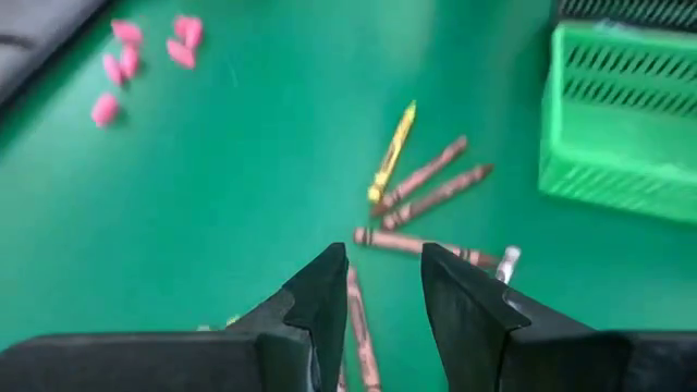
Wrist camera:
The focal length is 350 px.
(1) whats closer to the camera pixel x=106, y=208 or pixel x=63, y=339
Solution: pixel x=63, y=339
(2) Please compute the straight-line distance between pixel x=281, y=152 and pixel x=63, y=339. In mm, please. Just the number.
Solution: 252
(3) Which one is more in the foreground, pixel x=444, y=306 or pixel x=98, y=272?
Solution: pixel x=444, y=306
